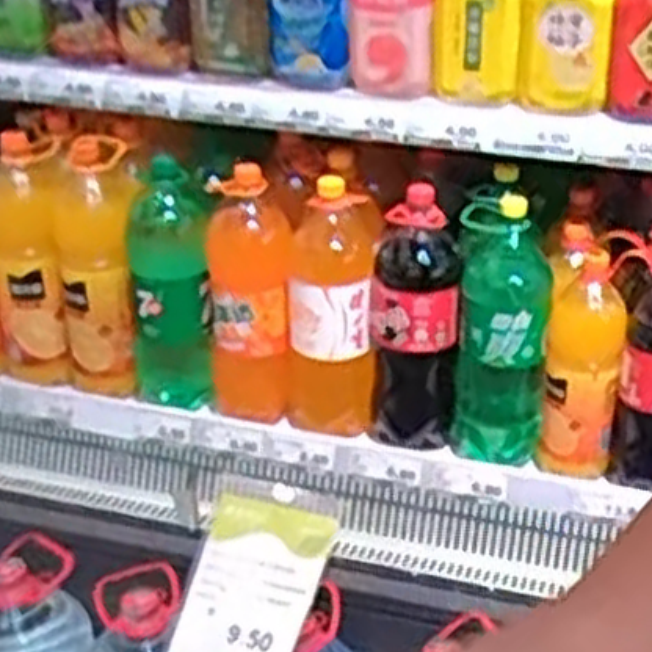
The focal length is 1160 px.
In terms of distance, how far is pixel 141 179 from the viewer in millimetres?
1404

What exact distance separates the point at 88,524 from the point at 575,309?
1.997ft

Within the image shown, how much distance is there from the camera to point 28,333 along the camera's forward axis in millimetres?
1435

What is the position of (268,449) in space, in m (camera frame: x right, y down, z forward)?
(-0.067, 0.145, 1.379)

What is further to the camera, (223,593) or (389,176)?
(389,176)

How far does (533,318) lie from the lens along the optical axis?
4.018 ft

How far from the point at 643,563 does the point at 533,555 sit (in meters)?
0.963

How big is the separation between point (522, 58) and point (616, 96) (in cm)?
10.3

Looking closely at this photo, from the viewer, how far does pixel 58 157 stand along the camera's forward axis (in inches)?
54.85

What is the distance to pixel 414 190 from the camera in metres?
1.219

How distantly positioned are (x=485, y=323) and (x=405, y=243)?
0.404ft

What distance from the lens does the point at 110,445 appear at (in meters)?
1.412

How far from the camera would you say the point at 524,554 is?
1.261 m

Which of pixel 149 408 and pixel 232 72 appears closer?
pixel 232 72

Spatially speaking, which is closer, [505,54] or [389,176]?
[505,54]

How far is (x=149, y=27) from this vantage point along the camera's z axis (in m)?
1.257

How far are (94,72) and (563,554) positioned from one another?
0.736 metres

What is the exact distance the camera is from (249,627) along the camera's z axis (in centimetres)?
117.3

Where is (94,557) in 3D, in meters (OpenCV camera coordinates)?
(-0.261, 0.262, 1.336)

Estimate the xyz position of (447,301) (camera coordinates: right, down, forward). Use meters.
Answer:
(0.132, -0.026, 1.259)

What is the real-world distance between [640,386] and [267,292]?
419 mm
